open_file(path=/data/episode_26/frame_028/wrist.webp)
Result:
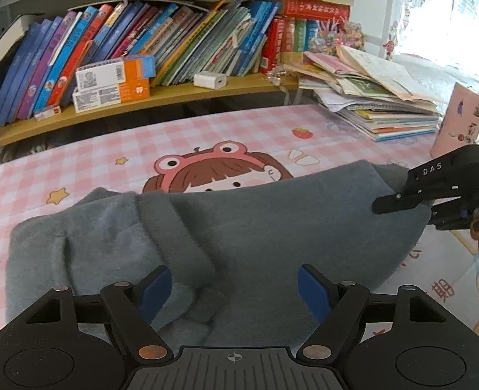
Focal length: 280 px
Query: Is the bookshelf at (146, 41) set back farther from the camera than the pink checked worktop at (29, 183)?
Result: Yes.
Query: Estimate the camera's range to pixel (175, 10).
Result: Around 0.441 m.
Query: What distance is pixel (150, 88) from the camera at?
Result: Around 0.503 m.
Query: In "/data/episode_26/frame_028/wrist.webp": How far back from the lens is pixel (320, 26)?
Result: Around 0.583 m.
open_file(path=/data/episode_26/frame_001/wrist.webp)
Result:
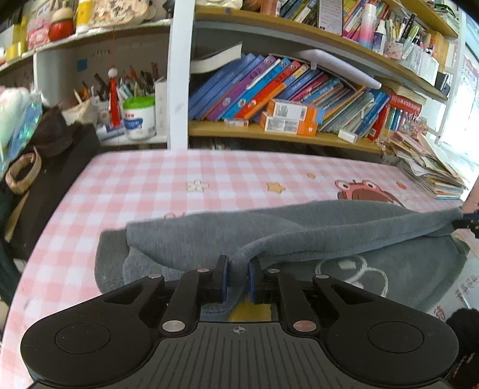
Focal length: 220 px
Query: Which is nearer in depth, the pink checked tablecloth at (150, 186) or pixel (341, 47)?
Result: The pink checked tablecloth at (150, 186).
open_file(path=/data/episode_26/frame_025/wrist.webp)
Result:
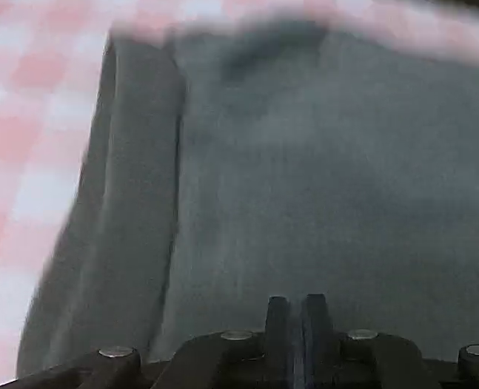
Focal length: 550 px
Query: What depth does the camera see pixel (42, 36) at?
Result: Around 0.275 m.
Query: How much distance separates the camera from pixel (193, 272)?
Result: Around 0.193 m.
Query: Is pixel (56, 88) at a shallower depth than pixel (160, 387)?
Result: No.
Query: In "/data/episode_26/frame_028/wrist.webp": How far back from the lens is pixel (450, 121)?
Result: Around 0.387 m.
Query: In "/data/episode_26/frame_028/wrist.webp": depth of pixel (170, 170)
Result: Around 0.372 m.
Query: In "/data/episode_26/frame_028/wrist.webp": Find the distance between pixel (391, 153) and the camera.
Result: Around 0.443 m.
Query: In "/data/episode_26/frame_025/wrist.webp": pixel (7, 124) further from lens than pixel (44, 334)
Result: Yes.
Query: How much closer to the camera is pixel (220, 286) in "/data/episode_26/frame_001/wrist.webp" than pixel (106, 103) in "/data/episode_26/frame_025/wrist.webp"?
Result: 0.143 m.
